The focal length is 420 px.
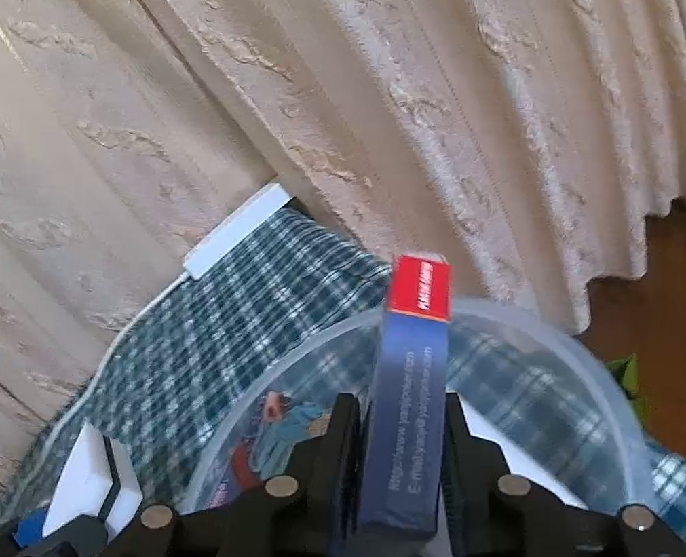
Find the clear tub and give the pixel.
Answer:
[600, 372]

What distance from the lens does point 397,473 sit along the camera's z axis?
8.7 centimetres

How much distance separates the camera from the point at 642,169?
86.2 centimetres

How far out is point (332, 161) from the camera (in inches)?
21.19

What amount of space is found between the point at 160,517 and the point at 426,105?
0.529 meters

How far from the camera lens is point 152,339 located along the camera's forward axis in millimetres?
505

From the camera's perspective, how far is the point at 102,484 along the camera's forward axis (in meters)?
0.144

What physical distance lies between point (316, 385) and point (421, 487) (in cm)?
15.8

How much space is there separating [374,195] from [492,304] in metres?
0.427

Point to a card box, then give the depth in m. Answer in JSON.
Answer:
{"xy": [410, 399], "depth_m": 0.098}

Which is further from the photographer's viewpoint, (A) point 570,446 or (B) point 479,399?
(B) point 479,399

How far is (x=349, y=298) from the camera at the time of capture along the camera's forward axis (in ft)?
1.011

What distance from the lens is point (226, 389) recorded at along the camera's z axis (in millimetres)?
316

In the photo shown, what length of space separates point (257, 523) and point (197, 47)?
1.510 ft

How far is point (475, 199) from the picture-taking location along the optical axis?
24.20 inches

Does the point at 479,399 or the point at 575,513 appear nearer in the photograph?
the point at 575,513

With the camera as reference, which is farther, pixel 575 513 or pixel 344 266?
pixel 344 266

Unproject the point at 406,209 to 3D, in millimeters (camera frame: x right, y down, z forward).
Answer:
(92, -102, 601)

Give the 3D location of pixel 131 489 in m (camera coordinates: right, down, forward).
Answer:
(-0.101, 0.094, 0.157)
